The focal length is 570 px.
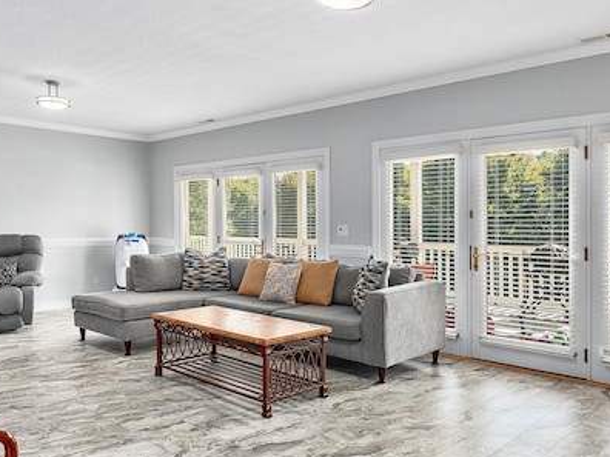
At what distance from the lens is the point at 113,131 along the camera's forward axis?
8012mm

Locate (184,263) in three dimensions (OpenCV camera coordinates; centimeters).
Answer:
(-135, 39, 622)

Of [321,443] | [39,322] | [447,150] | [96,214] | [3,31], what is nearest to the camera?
[321,443]

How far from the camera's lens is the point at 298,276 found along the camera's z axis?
17.5ft

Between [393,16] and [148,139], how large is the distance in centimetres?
565

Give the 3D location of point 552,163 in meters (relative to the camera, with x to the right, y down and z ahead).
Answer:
(1.93, -0.51, 4.57)

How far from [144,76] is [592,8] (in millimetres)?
3556

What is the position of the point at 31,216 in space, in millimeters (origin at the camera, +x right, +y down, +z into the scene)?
(-3584, -161, 7236)

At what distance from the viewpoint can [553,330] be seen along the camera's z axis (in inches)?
179

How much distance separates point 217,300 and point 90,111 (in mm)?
2915

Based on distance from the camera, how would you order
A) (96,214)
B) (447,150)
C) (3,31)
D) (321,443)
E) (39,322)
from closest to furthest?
(321,443) → (3,31) → (447,150) → (39,322) → (96,214)

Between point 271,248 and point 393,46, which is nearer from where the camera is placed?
point 393,46

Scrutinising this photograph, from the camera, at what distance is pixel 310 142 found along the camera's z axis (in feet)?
20.7

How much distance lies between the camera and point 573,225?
14.5ft

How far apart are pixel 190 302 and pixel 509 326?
2928mm

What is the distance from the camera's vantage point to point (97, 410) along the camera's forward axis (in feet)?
11.6

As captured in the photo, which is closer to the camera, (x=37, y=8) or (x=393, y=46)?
(x=37, y=8)

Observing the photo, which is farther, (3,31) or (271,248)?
(271,248)

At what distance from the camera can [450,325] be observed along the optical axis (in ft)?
16.9

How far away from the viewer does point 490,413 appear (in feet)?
11.9

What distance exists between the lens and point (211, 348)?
4985 mm

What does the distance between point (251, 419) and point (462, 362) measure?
2260 mm

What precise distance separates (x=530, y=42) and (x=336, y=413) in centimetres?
298
